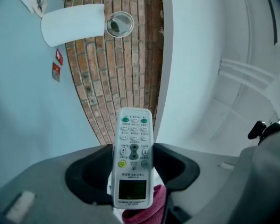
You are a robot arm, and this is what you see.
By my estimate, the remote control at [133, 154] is 8cm from the camera.
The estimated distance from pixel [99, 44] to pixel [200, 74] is 108cm.
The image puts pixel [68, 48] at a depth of 26cm.
